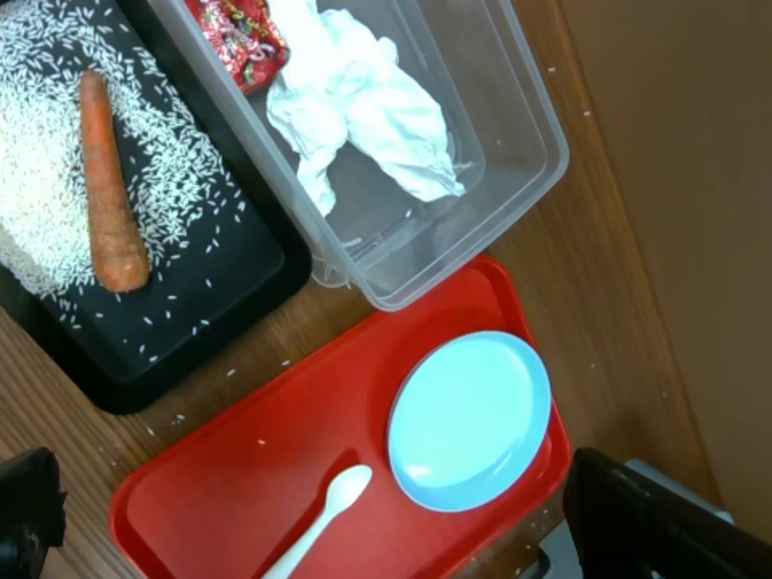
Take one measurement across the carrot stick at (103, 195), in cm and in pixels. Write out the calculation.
True size ≈ 12.8 cm
Endpoints: (80, 99), (127, 290)
Apparent size = √((127 − 80)² + (290 − 99)²) = 197 px
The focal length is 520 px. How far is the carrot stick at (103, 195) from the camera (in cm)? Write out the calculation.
Distance = focal length × true size / apparent size = 520 × 12.8 / 197 = 33.8 cm
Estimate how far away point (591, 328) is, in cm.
55.6
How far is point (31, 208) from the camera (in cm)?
34.9
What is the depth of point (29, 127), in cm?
34.0
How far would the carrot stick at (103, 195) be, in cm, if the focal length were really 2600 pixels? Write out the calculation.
Distance = focal length × true size / apparent size = 2600 × 12.8 / 197 = 168.9 cm
